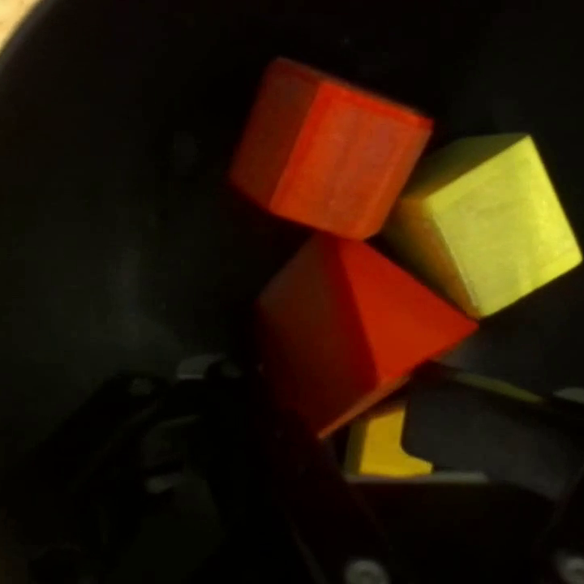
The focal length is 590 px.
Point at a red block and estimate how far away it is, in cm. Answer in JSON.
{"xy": [333, 140], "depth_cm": 11.9}
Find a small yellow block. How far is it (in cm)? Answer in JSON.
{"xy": [477, 229], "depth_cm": 13.1}
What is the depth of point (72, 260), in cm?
14.0
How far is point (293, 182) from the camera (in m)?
0.122
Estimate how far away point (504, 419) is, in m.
0.102
